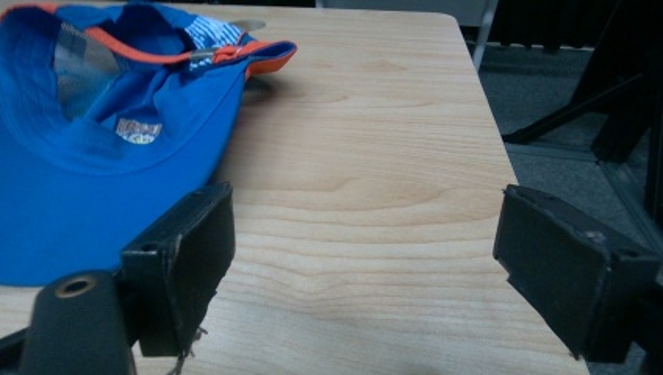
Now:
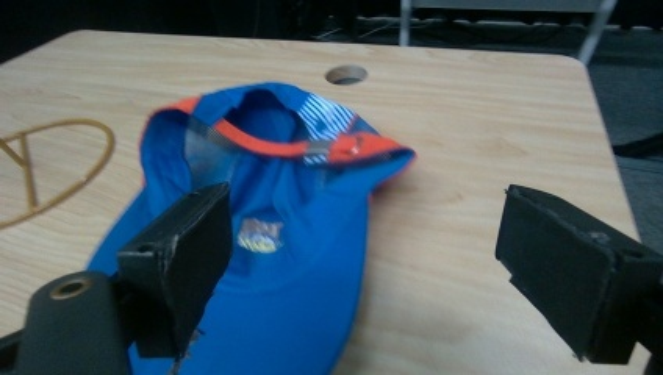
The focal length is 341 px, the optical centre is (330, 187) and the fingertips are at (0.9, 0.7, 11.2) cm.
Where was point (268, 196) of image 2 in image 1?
[149, 101]
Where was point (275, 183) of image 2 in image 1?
[157, 89]
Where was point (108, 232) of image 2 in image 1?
out of view
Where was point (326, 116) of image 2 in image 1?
[214, 33]
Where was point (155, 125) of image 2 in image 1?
[11, 27]
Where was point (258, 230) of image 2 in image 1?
[138, 130]
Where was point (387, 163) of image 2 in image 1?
[268, 56]
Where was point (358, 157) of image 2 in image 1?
[241, 55]
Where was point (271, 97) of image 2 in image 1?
[156, 17]
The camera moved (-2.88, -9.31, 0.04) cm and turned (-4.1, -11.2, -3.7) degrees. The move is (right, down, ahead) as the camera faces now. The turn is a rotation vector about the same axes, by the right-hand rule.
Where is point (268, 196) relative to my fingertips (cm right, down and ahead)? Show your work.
Match in image 1: (149, 101)
Lens distortion: small
Corrected for the turn = (149, 101) rotated by (4.1, 11.2, 3.7) degrees = (231, 73)
Shift in y = 73 - 196 = -123 px
Pixels from centre = 73 - 187 = -114 px
Depth = (focal length * move down - pixels from centre * move ahead) / shift = (341 * (-9.31) - (-114) * 0.04) / (-123) = (-3174.71 - (-4.56)) / (-123) = -3170.15 / (-123) = 25.8 cm
Right of the camera = (x - centre x) * depth / focal length = (268 - 330) * 25.8 / 341 = -4.7 cm
Down from the camera = (y - centre y) * depth / focal length = (196 - 187) * 25.8 / 341 = 0.7 cm
Offset = (right, down, depth) - fingertips = (-4.7, 0.7, 25.8) - (0.9, 0.7, 11.2) = (-5.6, 0.0, 14.6) cm
Between the fingers? no
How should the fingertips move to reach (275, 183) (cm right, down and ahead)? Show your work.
Match in image 1: (157, 89)
Lens distortion: small
Corrected for the turn = (157, 89) rotated by (4.1, 11.2, 3.7) degrees = (238, 62)
Shift in y = 62 - 183 = -121 px
Pixels from centre = 62 - 187 = -125 px
Depth = (focal length * move down - pixels from centre * move ahead) / shift = (341 * (-9.31) - (-125) * 0.04) / (-121) = (-3174.71 - (-5)) / (-121) = -3169.71 / (-121) = 26.2 cm
Right of the camera = (x - centre x) * depth / focal length = (275 - 330) * 26.2 / 341 = -4.2 cm
Down from the camera = (y - centre y) * depth / focal length = (183 - 187) * 26.2 / 341 = -0.3 cm
Offset = (right, down, depth) - fingertips = (-4.2, -0.3, 26.2) - (0.9, 0.7, 11.2) = (-5.1, -1.0, 15.0) cm
Between the fingers? no
